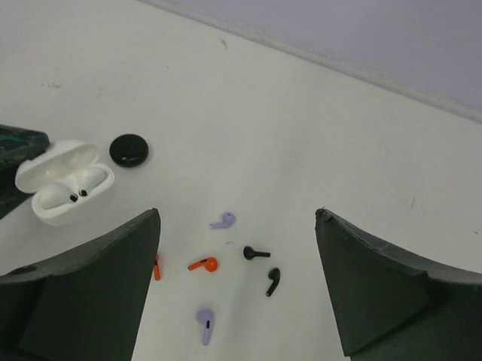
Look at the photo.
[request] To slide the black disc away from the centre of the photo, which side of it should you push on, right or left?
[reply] Right.
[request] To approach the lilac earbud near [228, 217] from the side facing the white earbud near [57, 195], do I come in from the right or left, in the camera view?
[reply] Left.
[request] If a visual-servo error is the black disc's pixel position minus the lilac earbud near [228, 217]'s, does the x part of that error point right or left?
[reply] Left.
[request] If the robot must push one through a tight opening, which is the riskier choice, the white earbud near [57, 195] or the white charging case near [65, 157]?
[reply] The white charging case.
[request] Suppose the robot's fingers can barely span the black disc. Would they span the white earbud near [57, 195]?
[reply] Yes.
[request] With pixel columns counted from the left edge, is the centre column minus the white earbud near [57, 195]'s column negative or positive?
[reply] Positive.
